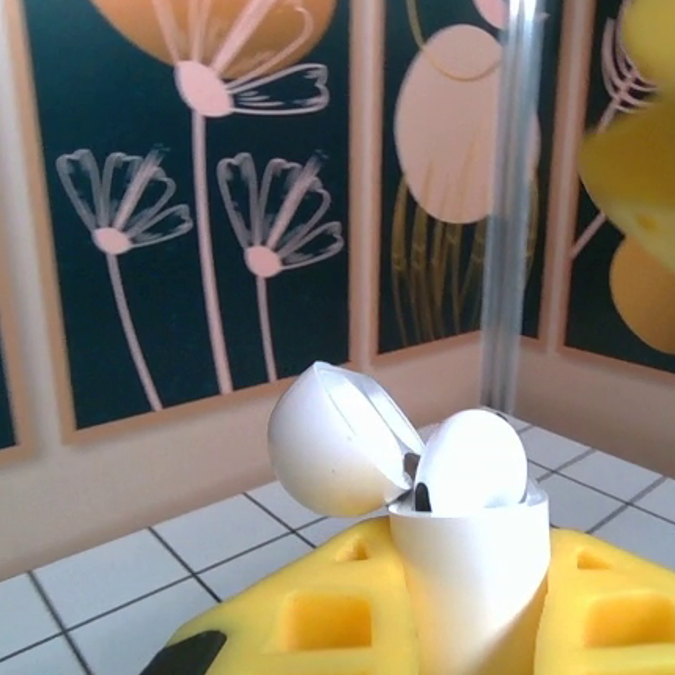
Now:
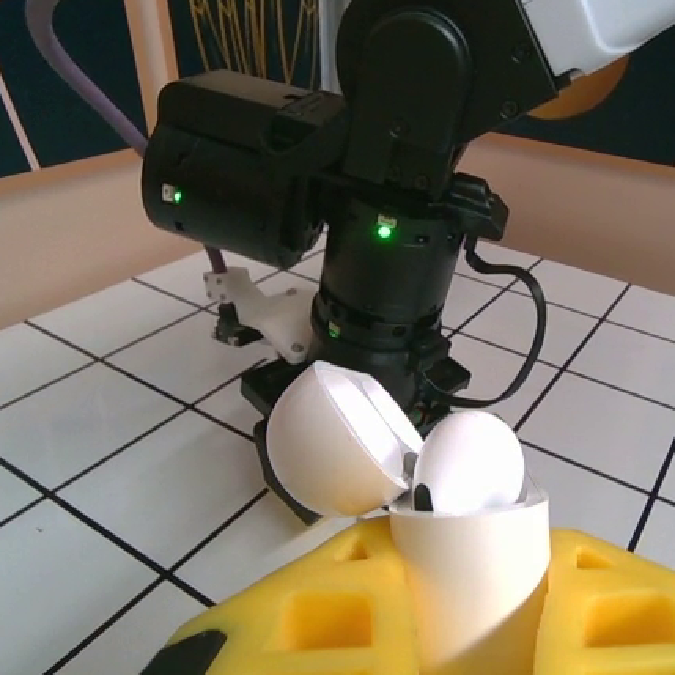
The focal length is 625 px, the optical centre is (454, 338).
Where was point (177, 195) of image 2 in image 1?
hidden
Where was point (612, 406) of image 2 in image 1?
out of view
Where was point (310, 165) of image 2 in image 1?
hidden
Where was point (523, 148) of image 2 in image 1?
[650, 376]
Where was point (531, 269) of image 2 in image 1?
[653, 487]
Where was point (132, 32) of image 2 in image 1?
[352, 285]
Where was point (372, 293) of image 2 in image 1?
hidden
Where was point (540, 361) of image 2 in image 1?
hidden
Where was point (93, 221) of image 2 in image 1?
hidden
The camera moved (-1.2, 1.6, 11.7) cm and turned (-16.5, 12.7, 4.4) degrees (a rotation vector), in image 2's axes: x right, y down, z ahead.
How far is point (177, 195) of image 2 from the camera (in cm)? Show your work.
In image 1: hidden, so can't triangulate
Estimated depth ~ 24.3 cm
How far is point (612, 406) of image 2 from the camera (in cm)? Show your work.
In image 1: out of view, so can't triangulate
Estimated depth ~ 46.5 cm
